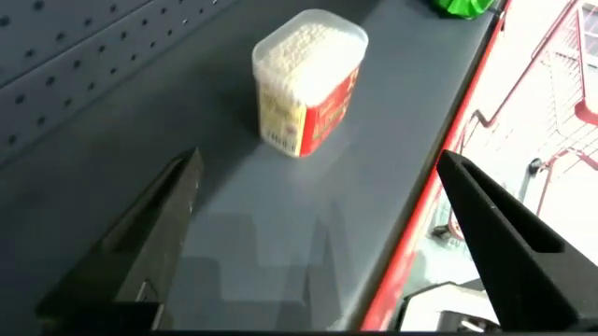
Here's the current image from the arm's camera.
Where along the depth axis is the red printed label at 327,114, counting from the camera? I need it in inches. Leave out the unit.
9.2

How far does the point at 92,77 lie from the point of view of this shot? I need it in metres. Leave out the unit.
0.275

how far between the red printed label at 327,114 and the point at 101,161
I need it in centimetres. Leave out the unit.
19.5

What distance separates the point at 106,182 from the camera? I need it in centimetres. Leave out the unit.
25.0

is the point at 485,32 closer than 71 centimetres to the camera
Yes

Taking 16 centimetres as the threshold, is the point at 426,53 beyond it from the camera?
Yes

